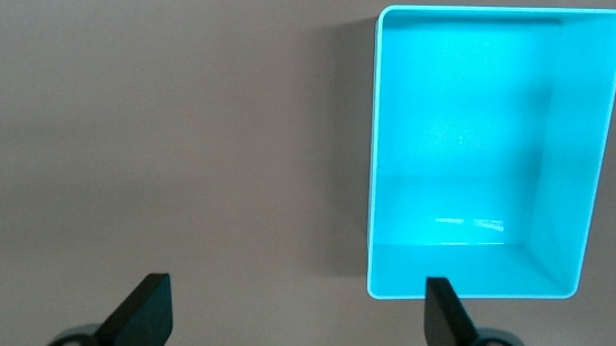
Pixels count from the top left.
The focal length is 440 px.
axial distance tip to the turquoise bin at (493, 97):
37 cm
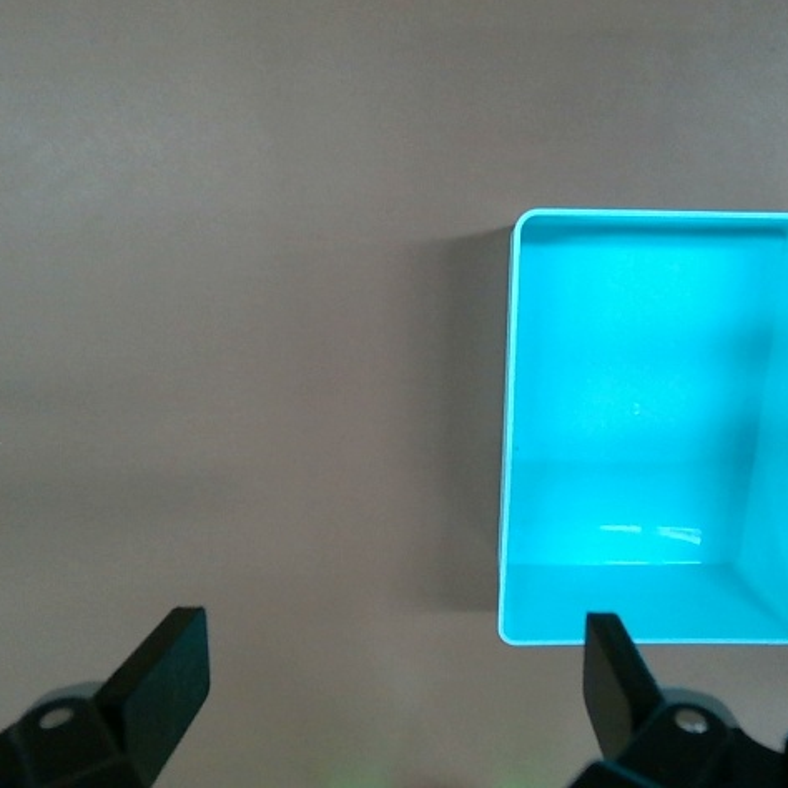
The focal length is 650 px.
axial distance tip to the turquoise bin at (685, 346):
37 cm
